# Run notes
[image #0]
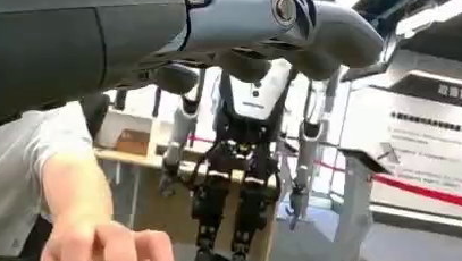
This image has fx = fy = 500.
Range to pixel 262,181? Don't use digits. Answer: Two hundred fourteen centimetres.
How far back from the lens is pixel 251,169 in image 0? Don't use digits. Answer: Two hundred fifteen centimetres.
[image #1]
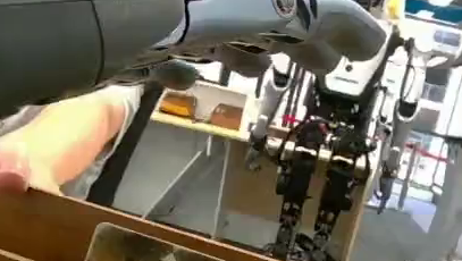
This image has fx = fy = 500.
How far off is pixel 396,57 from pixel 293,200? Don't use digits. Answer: Seventy-four centimetres.
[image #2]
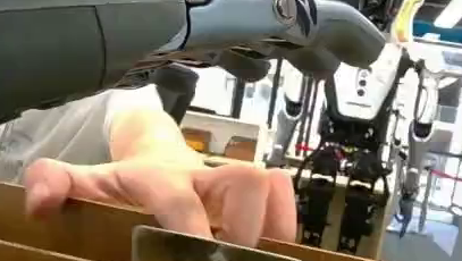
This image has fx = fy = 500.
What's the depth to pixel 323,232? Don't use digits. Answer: Two hundred twelve centimetres.
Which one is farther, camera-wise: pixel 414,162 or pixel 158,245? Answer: Pixel 414,162.
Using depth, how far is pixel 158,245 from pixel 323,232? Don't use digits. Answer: Two hundred two centimetres.
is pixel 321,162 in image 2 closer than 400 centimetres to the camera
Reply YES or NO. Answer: YES.
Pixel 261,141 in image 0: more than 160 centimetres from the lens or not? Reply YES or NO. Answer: YES.
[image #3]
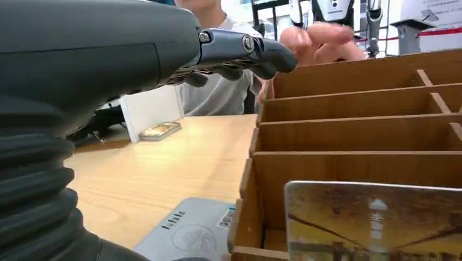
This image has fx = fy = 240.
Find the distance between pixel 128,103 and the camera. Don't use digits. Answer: Fifty centimetres.
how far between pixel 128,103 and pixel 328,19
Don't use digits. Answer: One hundred seventy-two centimetres.
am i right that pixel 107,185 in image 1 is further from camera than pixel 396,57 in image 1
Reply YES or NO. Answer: NO.
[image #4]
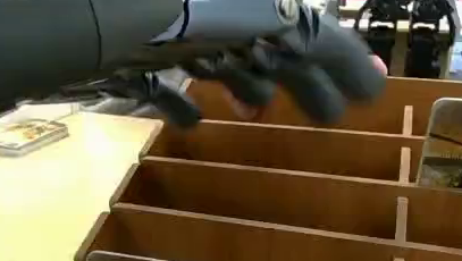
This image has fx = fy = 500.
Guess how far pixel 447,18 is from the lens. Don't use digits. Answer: One hundred ninety-seven centimetres.
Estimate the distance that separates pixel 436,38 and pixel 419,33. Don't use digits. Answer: Eight centimetres.
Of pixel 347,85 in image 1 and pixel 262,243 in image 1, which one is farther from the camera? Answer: Pixel 262,243 in image 1.
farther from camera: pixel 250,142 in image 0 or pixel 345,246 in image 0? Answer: Pixel 345,246 in image 0.
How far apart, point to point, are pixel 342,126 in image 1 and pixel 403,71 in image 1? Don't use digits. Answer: Thirty-three centimetres.
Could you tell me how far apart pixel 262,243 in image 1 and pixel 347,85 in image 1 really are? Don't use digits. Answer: One hundred twenty-three centimetres.
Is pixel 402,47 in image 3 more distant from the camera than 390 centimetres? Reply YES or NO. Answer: NO.
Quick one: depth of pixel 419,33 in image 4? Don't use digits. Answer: One hundred ninety-eight centimetres.
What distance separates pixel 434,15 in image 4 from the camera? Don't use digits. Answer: One hundred ninety-five centimetres.
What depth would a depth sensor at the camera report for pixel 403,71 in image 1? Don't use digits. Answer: Two hundred three centimetres.
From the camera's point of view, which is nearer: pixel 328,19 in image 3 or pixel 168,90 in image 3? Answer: Pixel 168,90 in image 3.
